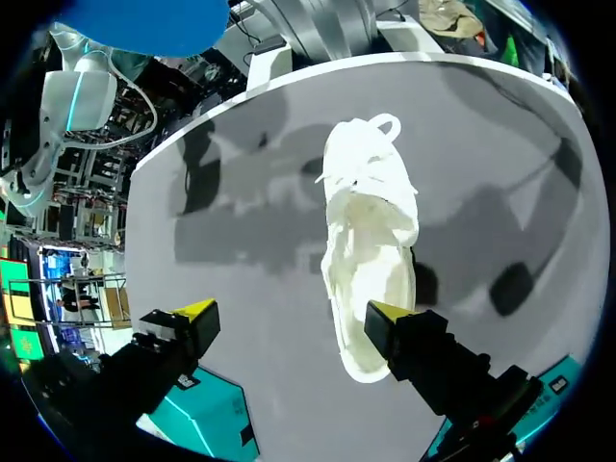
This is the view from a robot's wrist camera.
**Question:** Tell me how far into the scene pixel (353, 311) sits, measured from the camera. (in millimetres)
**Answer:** 172 mm

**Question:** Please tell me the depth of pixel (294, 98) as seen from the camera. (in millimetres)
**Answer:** 324 mm

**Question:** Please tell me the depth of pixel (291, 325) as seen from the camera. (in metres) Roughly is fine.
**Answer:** 0.29 m

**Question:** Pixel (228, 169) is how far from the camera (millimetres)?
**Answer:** 365 mm

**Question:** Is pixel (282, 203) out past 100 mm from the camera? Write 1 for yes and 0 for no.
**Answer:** 1

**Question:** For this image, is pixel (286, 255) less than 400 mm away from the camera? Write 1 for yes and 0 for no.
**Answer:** 1

